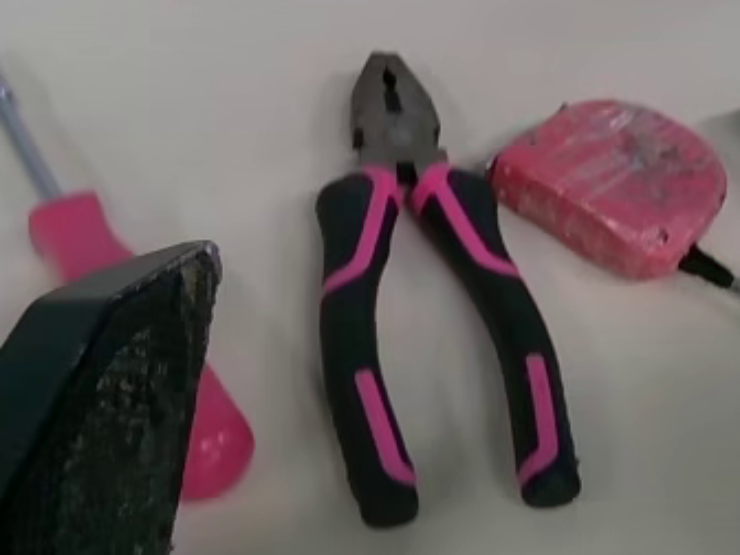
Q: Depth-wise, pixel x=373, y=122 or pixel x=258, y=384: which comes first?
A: Pixel x=258, y=384
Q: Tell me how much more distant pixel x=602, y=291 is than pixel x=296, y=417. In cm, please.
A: 3.3cm
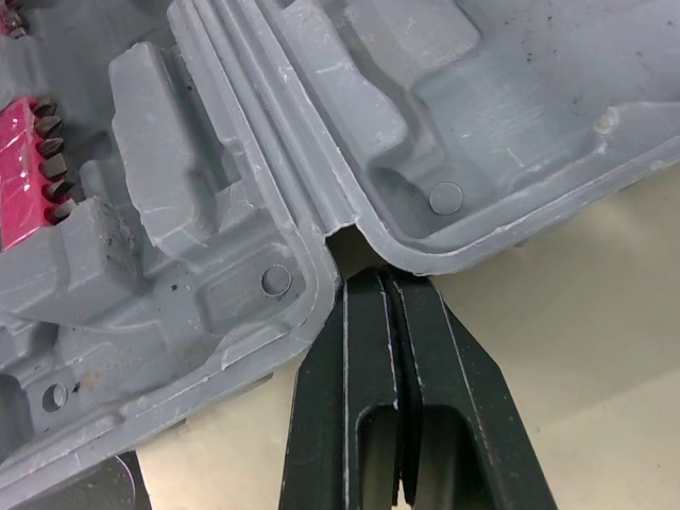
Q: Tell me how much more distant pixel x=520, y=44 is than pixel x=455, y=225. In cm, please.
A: 2.2cm
